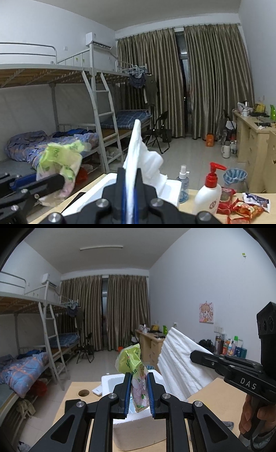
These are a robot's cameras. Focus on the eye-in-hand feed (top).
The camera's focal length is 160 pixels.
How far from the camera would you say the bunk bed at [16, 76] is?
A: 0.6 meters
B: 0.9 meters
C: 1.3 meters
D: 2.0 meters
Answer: C: 1.3 meters
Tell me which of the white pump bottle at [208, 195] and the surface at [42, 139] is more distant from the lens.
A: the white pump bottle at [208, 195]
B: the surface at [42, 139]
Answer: B: the surface at [42, 139]
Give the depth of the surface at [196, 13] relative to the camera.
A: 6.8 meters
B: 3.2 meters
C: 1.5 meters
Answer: B: 3.2 meters
